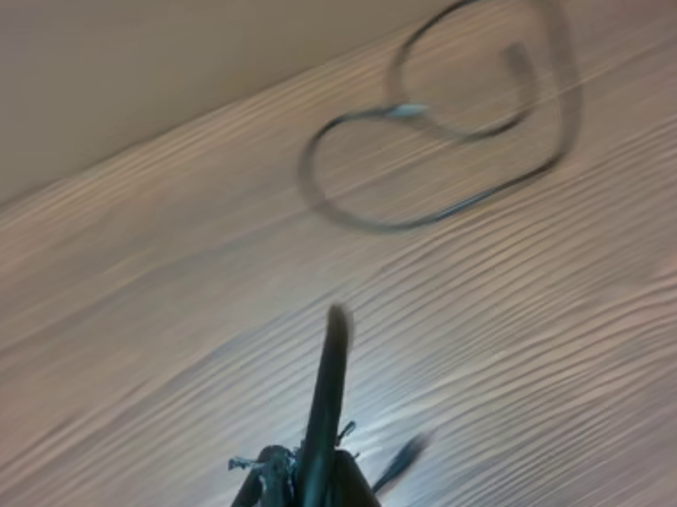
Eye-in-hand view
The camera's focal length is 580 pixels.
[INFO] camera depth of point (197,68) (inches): 23
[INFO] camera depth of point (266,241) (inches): 22
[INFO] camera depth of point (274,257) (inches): 21
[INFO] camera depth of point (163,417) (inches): 19
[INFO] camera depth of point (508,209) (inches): 22
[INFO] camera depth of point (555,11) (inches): 26
